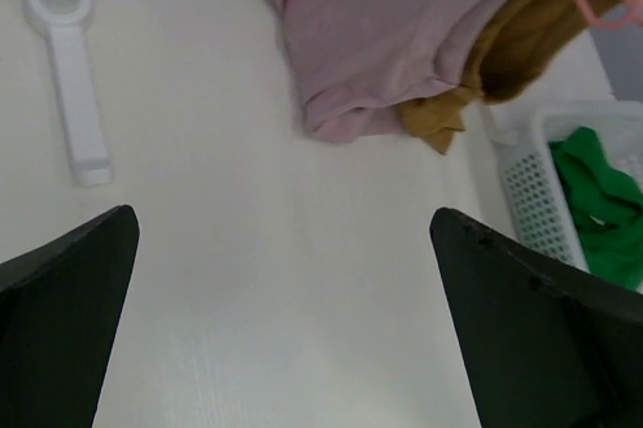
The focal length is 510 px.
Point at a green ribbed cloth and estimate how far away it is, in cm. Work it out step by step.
Pixel: (613, 215)
Opposite edges: (585, 128), (637, 285)
Apparent size = √((637 - 585)² + (285 - 128)²) = 165 px
Physical size ≈ 19.4 cm
Depth = focal length · physical size / apparent size = 510 · 19.4 / 165 = 60.0 cm
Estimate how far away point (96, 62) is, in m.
0.502
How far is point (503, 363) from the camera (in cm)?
10.3
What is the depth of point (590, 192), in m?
0.585
